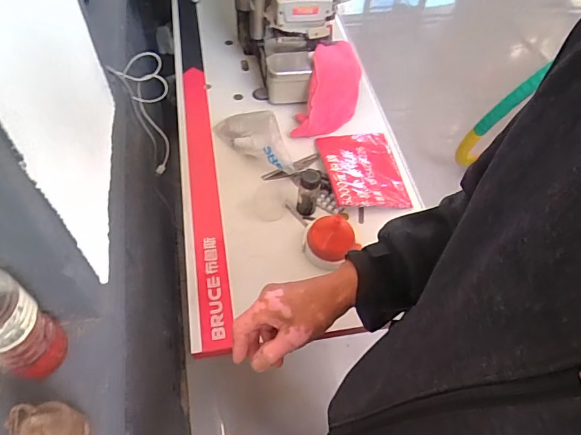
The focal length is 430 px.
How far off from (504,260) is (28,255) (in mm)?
410

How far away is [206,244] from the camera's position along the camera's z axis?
0.873 metres

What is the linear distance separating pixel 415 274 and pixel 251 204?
0.490 meters

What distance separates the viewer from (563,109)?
28.5cm

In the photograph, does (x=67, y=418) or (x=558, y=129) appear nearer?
(x=558, y=129)

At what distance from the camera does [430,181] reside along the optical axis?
6.872 ft

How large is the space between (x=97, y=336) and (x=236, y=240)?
37.5 cm

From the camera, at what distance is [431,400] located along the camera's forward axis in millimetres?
278

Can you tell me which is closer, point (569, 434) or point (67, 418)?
point (569, 434)

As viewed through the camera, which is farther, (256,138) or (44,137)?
(256,138)

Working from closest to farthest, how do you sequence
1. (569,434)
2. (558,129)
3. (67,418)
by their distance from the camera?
1. (569,434)
2. (558,129)
3. (67,418)

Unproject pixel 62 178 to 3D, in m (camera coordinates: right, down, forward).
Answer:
(-0.321, -0.055, 0.610)

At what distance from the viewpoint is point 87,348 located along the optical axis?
51.4cm

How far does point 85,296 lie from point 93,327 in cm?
4.6

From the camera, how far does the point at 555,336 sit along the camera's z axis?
0.759ft

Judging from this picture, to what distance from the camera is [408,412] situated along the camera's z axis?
0.960 feet

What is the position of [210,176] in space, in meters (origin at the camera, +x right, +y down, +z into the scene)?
(-0.220, -0.113, 1.198)

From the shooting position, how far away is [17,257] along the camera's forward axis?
1.351 feet

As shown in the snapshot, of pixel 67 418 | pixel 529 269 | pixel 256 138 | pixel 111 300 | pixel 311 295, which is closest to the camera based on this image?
pixel 529 269

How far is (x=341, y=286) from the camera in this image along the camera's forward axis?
0.486 m

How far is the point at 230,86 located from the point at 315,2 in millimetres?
307

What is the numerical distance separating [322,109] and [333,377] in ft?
2.961

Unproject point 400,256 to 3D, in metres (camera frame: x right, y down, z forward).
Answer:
(0.123, 0.044, 0.485)
